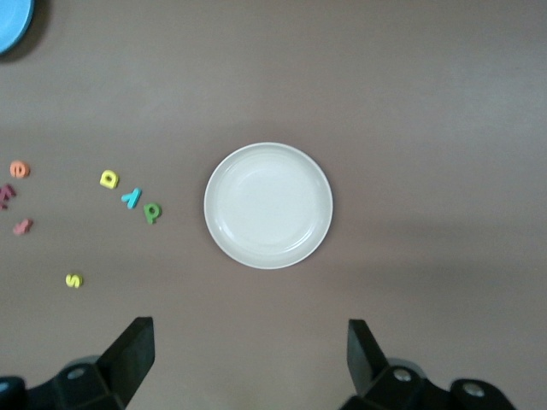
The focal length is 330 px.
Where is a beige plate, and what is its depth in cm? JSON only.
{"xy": [268, 206], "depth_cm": 53.2}
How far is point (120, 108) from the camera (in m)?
0.52
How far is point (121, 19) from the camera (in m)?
0.50
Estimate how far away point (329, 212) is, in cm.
51.0
